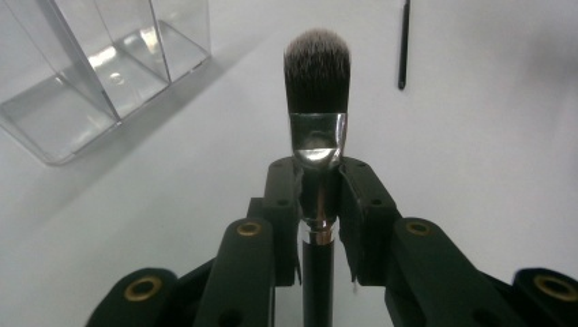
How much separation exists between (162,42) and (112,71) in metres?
0.033

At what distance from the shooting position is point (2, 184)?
153 millimetres

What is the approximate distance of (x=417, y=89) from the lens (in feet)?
0.795

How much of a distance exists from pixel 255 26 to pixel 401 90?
13.1 cm

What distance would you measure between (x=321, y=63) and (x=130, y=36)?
122mm

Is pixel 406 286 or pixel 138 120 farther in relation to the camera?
pixel 138 120

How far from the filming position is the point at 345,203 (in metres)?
0.084

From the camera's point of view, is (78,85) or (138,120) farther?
(138,120)

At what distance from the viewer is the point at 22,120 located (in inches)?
6.62

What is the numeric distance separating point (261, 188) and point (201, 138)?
0.050m

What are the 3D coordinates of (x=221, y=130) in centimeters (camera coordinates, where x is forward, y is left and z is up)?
(19.2, 4.4, 2.2)

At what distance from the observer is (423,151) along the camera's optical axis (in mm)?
212

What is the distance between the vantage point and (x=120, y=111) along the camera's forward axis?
176mm

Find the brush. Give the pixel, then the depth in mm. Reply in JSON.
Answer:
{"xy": [316, 67], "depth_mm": 76}

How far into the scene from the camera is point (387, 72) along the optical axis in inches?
9.65

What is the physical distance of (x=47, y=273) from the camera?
0.454 ft

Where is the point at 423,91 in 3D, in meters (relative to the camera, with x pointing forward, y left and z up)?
(0.242, -0.110, 0.059)

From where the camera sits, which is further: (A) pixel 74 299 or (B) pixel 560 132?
(B) pixel 560 132
